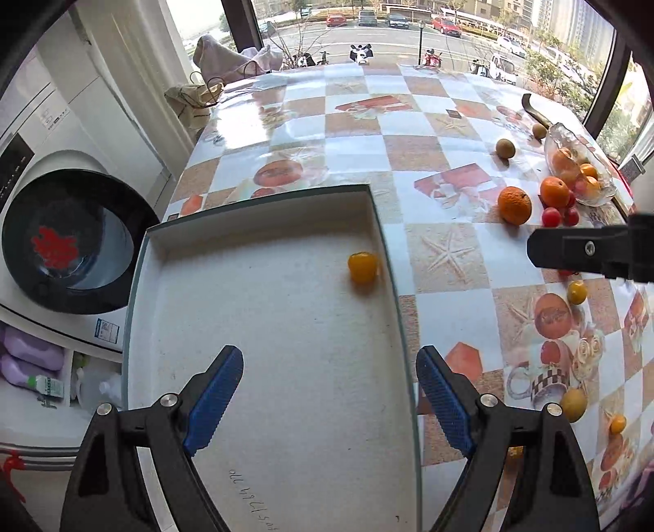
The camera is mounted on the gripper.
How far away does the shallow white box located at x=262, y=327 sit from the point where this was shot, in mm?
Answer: That's 178 millimetres.
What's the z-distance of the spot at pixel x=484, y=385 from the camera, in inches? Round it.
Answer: That's 6 inches.
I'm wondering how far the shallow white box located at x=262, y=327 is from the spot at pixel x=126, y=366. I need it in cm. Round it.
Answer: Best guess: 12 centimetres.
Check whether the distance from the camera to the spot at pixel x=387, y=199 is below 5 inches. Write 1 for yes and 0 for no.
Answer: 0
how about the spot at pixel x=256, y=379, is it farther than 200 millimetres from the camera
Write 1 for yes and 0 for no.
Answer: 0
